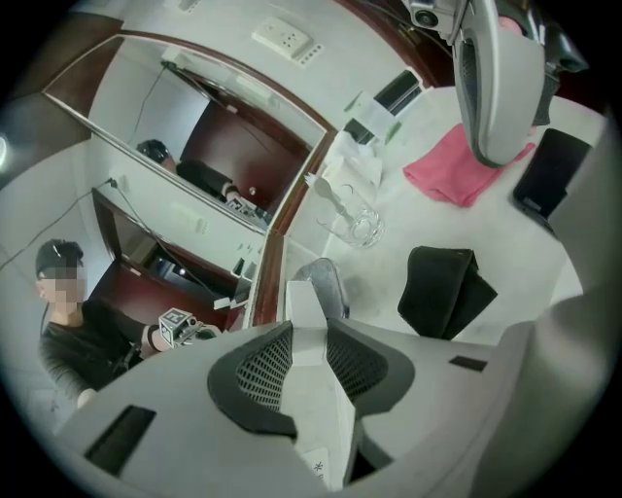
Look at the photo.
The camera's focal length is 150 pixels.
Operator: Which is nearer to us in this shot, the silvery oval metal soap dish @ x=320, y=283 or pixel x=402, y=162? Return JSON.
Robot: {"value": "silvery oval metal soap dish @ x=320, y=283"}
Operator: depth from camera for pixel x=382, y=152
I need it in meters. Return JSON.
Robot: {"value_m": 0.331}
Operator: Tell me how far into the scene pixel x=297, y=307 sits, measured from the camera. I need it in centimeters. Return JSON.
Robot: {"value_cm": 12.2}
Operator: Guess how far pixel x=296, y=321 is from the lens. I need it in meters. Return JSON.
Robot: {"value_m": 0.109}
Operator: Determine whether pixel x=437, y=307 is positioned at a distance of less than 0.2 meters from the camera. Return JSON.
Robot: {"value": true}
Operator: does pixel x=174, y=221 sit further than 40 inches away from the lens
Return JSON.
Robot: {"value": false}
